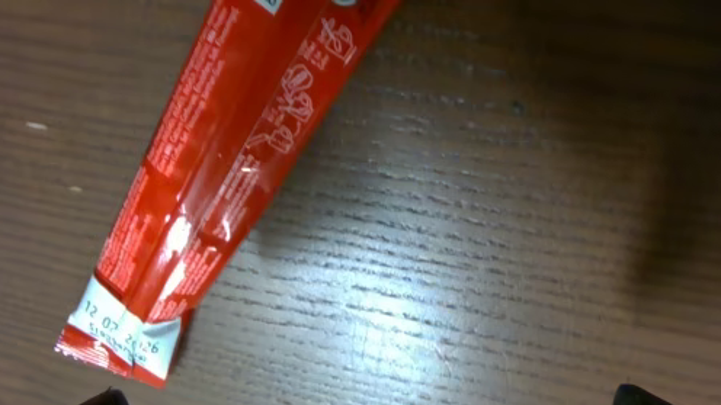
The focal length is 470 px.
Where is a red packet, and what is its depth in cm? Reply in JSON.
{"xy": [276, 50], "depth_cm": 9.2}
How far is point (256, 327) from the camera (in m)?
0.137
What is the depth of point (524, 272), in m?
0.112
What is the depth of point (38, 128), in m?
0.122
